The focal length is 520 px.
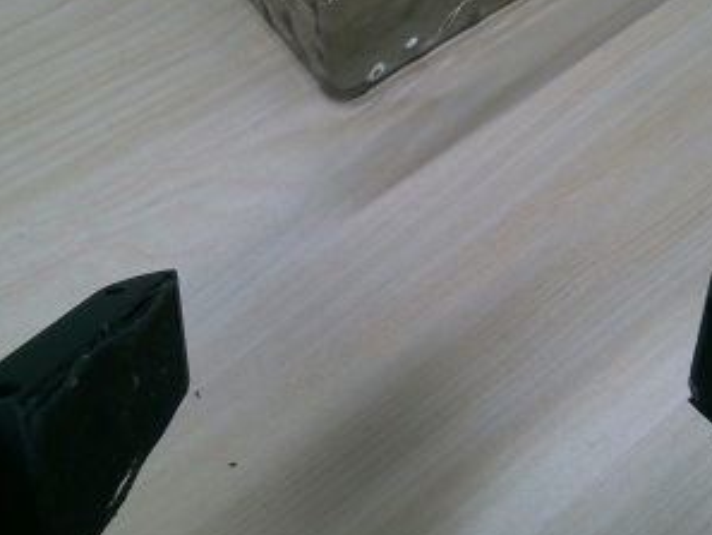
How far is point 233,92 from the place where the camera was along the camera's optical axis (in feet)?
0.632

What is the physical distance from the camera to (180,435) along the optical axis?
0.156 m

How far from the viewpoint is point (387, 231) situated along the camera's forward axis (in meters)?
0.174

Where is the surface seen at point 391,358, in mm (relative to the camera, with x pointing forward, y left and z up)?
(161, -11, -28)

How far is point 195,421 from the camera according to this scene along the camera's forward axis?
15.7 centimetres

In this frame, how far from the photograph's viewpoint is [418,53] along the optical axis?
18.9 cm

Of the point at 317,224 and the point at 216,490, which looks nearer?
the point at 216,490

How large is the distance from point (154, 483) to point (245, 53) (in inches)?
5.89

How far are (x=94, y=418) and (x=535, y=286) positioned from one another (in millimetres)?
135

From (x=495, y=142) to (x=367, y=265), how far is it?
65 millimetres

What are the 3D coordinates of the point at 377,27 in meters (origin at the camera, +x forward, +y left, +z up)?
(0.161, -0.007, 0.075)

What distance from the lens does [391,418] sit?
15.6 centimetres

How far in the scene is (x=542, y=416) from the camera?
0.155 metres

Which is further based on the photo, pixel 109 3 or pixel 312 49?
pixel 109 3

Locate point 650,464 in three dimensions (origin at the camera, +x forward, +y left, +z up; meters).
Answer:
(0.150, -0.088, -0.059)

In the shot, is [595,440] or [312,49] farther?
[312,49]

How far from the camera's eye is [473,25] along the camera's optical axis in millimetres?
197

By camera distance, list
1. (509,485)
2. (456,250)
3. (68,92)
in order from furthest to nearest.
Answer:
(68,92), (456,250), (509,485)

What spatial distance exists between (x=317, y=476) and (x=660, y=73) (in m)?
0.191

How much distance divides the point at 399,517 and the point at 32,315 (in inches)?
5.04

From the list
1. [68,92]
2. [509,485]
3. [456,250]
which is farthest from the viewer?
[68,92]

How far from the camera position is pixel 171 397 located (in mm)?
90

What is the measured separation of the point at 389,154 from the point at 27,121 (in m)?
0.129
